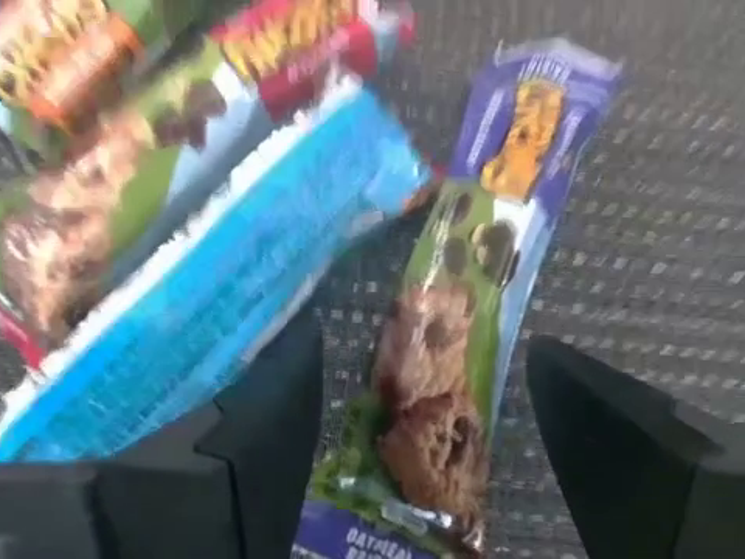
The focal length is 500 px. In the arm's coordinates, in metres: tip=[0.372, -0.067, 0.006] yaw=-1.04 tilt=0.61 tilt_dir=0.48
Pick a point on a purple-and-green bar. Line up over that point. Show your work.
Purple-and-green bar: pixel (472, 295)
Spot straight below the gripper: (434, 364)
Gap right in the image ≈ 0.007 m
Gap up in the image ≈ 0.013 m
Image right, in the arm's axes = (cos(yaw), sin(yaw)) = (cos(-1.04), sin(-1.04)) = (0.506, -0.862)
Image up, in the arm's axes = (-sin(yaw), cos(yaw)) = (0.862, 0.506)
Move = gap right × image right + gap up × image up = 0.007 × (0.506, -0.862) + 0.013 × (0.862, 0.506) = (0.015, 0.001) m
Target = tip + move = (0.372, -0.067) + (0.015, 0.001) = (0.387, -0.066) m
Distance to move = √(0.015² + 0.001²) = 0.015 m
Lined up before the move (within 0.02 m)? 0.015 < 0.02, so yes
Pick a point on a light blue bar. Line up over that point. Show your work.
Light blue bar: pixel (202, 303)
Spot straight below the gripper: (434, 364)
Gap right in the image ≈ -0.046 m
Gap up in the image ≈ 0.010 m
Image right, in the arm's axes = (cos(yaw), sin(yaw)) = (cos(-1.04), sin(-1.04)) = (0.506, -0.862)
Image up, in the arm's axes = (-sin(yaw), cos(yaw)) = (0.862, 0.506)
Move = gap right × image right + gap up × image up = -0.046 × (0.506, -0.862) + 0.010 × (0.862, 0.506) = (-0.015, 0.045) m
Target = tip + move = (0.372, -0.067) + (-0.015, 0.045) = (0.357, -0.022) m
Distance to move = √((-0.015)² + 0.045²) = 0.047 m
Lined up before the move (within 0.02 m)? 0.047 ≥ 0.02, so no
